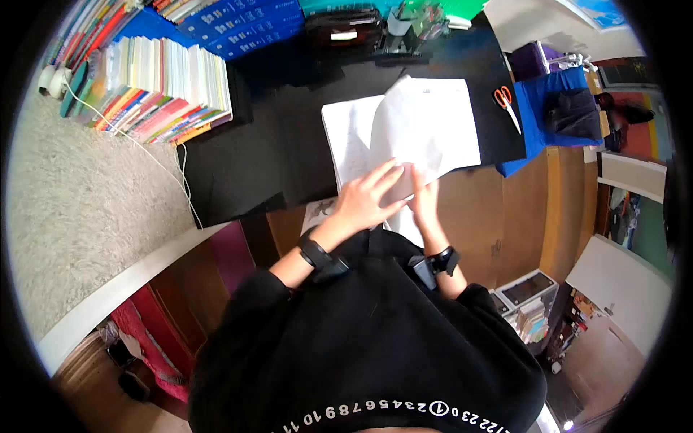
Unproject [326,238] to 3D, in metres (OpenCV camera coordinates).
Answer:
(-0.030, 0.051, 0.386)

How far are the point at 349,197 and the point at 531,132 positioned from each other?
1.204 m

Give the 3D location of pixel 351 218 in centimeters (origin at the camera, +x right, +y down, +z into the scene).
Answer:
(1.3, 1.6, 38.1)

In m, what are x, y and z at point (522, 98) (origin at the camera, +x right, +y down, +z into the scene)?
(0.984, -0.607, 0.797)

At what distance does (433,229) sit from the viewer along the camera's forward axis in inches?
14.19

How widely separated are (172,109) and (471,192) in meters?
1.883

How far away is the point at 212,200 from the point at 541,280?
8.857 feet

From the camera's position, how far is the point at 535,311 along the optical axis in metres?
1.122

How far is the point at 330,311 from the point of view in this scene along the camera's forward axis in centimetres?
28.7

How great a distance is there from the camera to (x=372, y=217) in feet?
1.240

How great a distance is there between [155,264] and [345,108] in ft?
2.425

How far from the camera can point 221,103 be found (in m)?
0.545

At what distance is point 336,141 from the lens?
58.3cm

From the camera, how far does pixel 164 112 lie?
1.345 feet

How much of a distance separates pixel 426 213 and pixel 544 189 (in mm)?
1833

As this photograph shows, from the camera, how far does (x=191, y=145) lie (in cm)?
71.4

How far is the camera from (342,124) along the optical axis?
570mm

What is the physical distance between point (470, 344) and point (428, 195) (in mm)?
245
